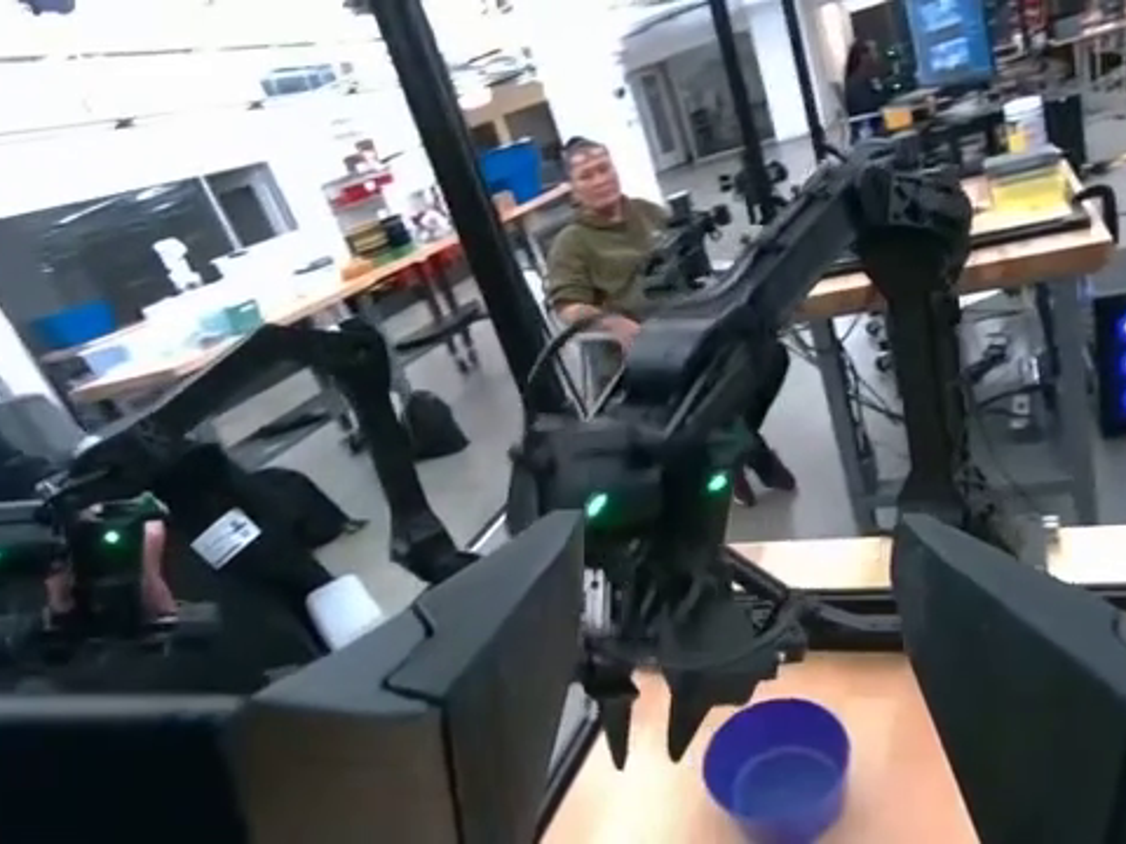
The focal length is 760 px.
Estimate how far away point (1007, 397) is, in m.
2.39
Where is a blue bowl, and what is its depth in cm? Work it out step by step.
Pixel: (779, 749)
Edges: (704, 771), (845, 771)
Apparent size = 845 - 704 = 141 px
Real size ≈ 11.4 cm
Distance = focal length × real size / apparent size = 760 × 11.4 / 141 = 61.4 cm
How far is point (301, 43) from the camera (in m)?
4.63
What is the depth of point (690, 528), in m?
0.42
